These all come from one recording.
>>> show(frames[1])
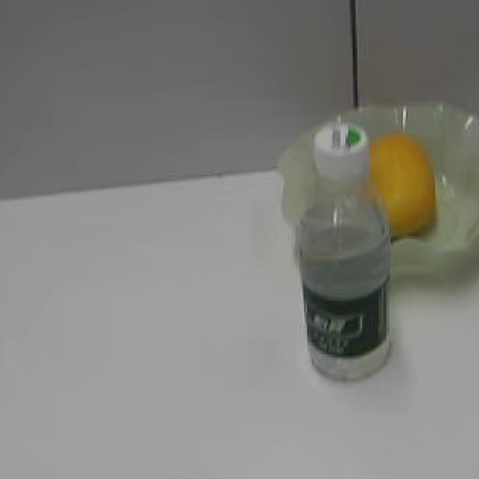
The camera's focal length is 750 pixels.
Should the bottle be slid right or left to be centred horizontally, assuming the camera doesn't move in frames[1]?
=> left
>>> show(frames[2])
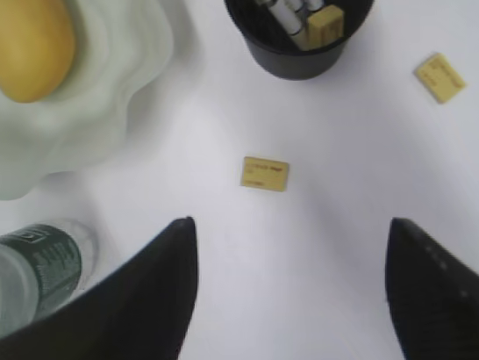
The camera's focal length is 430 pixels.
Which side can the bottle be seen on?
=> left
